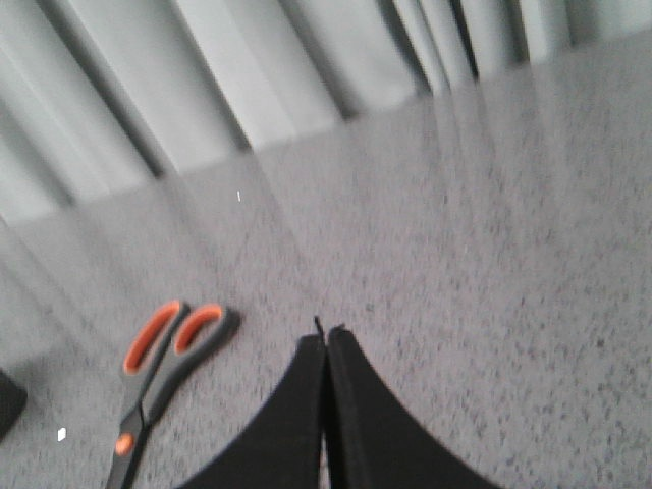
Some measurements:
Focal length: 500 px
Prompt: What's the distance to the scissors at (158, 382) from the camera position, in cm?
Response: 31.2 centimetres

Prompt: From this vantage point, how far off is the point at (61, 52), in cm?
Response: 63.8 centimetres

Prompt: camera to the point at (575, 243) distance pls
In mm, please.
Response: 294 millimetres

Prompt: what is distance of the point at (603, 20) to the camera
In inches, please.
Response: 22.4 inches

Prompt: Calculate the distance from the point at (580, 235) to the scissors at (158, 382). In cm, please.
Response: 27.1 centimetres

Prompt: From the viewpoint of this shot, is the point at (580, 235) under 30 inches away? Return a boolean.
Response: true

